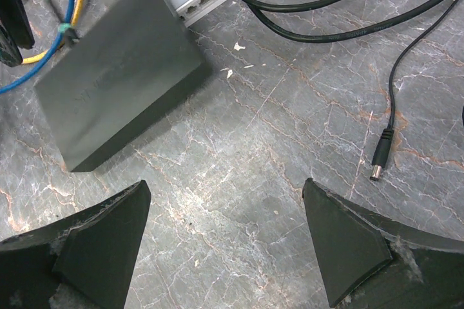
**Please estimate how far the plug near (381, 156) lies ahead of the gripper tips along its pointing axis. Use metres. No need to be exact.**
0.03 metres.

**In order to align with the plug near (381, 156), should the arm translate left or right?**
Right.

